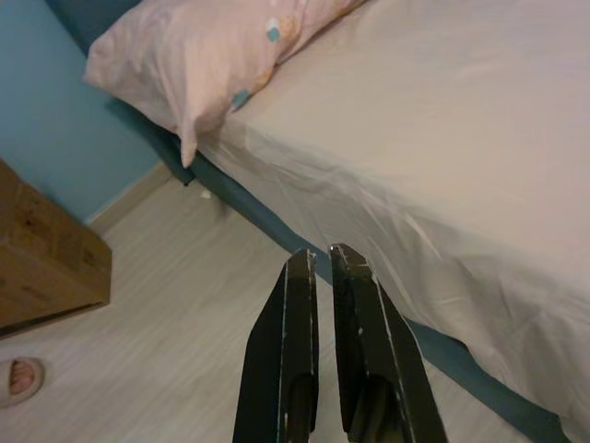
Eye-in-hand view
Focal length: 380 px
### distance camera the surface at [11, 93]
0.802 m

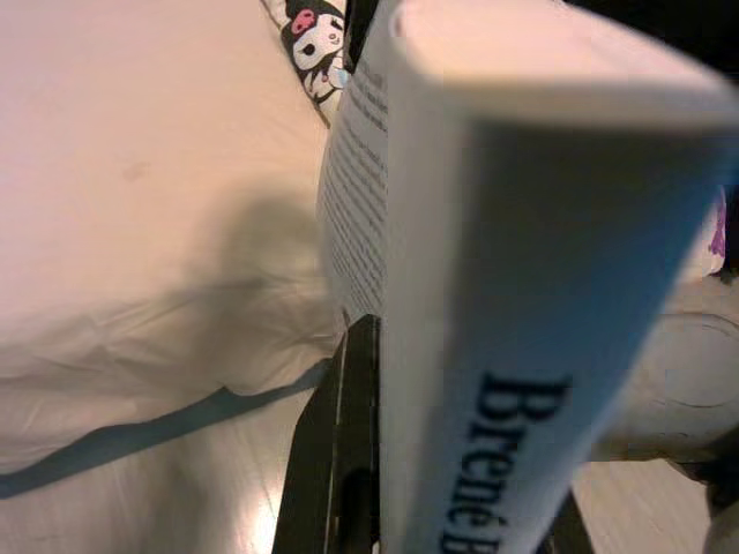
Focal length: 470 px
### distance camera the surface at [91, 173]
0.449 m

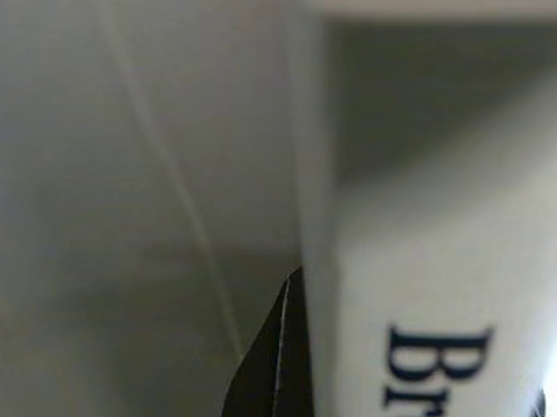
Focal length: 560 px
### distance camera the surface at [372, 14]
0.051 m

